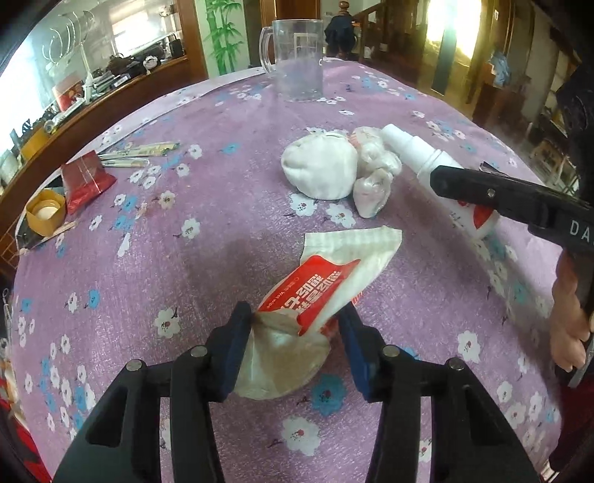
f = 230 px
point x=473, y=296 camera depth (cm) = 13.8
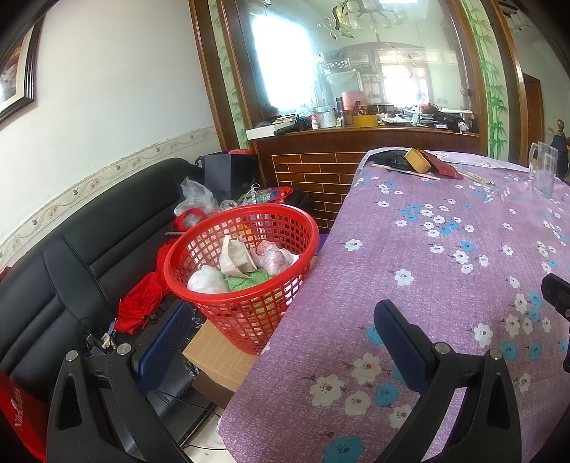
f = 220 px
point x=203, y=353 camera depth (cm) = 32.7
